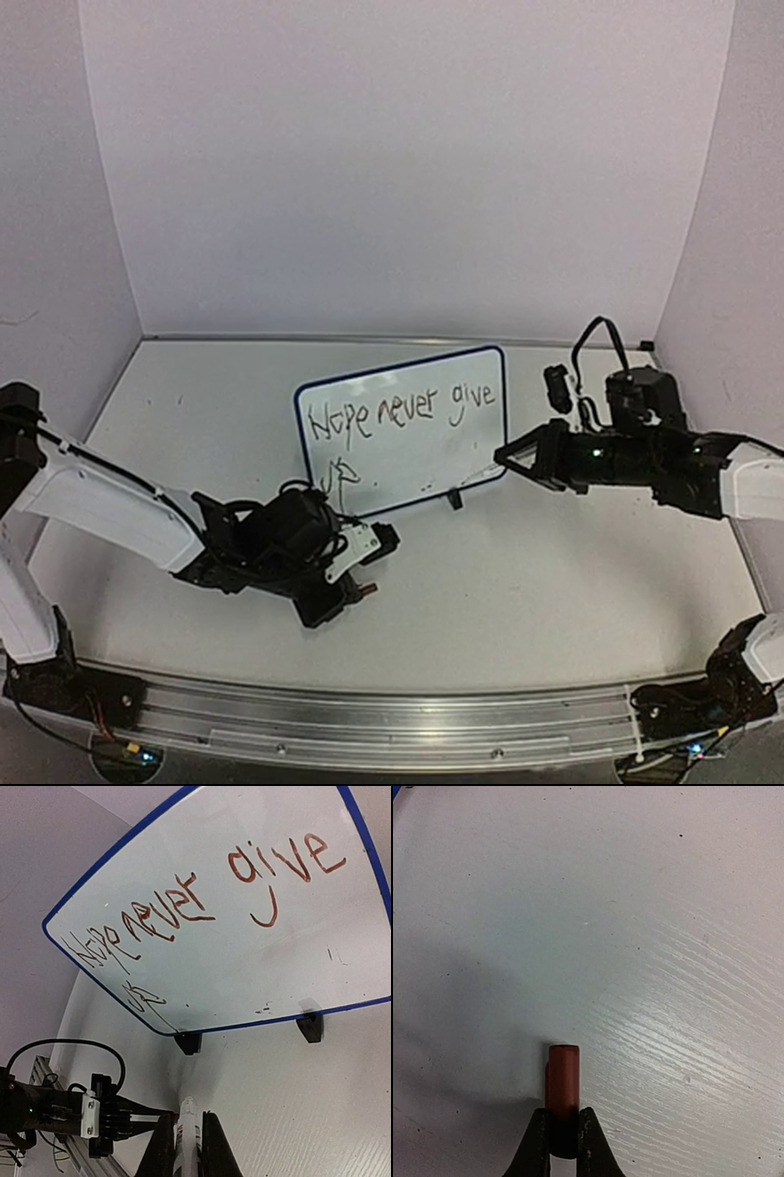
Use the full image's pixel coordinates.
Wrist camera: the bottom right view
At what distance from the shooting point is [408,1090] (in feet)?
0.314

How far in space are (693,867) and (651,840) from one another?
0.080 ft

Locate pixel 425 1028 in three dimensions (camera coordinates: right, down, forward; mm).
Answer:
(-68, 20, 101)

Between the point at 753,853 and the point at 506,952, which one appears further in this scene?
the point at 753,853

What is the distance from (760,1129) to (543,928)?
14.2 centimetres

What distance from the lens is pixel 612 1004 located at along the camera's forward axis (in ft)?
0.360

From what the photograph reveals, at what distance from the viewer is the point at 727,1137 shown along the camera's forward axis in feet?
0.344

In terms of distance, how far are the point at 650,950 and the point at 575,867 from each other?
5.0 centimetres

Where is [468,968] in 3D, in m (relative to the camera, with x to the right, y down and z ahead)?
(-0.049, -0.005, 0.107)

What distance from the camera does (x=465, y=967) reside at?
0.107 metres

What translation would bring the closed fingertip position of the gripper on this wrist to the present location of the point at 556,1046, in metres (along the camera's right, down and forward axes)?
(-0.005, -0.026, 0.005)

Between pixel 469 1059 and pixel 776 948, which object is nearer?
pixel 469 1059

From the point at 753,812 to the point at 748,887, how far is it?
6.7 centimetres

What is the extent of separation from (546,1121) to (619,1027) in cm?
4.6

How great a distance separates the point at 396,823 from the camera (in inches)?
4.55

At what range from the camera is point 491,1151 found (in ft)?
0.313

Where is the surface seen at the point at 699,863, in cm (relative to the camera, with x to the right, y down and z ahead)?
(5.8, -5.9, 12.5)

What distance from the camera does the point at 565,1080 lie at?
0.311 feet

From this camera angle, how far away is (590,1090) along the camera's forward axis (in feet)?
0.340

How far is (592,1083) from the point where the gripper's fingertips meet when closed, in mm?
17

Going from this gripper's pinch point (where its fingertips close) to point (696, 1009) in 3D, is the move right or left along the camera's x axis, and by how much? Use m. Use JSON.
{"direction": "right", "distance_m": 0.053}

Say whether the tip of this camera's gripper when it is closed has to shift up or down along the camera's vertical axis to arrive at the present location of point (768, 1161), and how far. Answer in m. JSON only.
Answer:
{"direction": "down", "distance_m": 0.044}

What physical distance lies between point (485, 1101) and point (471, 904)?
8.4 centimetres

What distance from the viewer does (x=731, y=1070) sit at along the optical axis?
0.360 feet
